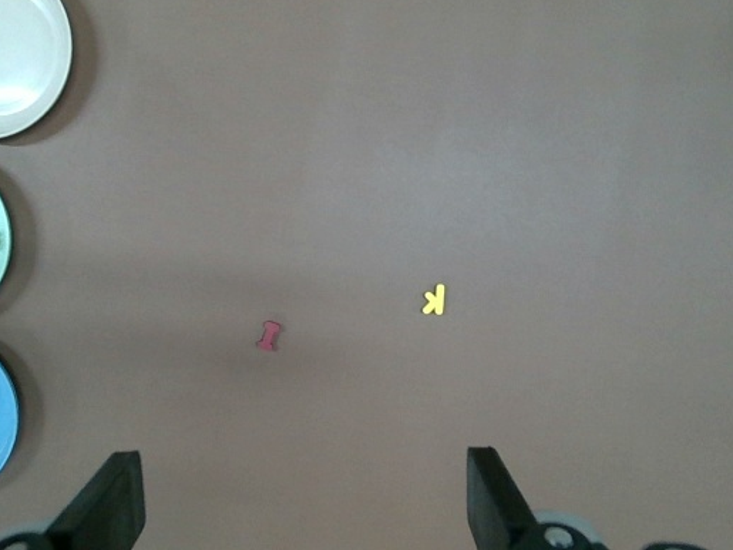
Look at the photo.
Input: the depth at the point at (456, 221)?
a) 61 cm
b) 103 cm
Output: a) 61 cm
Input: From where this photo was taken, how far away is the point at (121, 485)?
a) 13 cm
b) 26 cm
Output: a) 13 cm
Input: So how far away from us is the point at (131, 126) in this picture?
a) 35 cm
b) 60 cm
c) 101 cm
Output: b) 60 cm
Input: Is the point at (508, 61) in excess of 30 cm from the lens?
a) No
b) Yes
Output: b) Yes
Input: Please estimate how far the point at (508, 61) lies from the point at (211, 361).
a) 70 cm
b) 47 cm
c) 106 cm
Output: b) 47 cm
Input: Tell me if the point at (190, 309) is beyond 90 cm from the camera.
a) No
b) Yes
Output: a) No
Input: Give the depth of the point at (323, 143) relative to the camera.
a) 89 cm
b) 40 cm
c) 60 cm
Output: c) 60 cm
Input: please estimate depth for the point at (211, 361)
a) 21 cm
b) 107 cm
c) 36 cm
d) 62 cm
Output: d) 62 cm
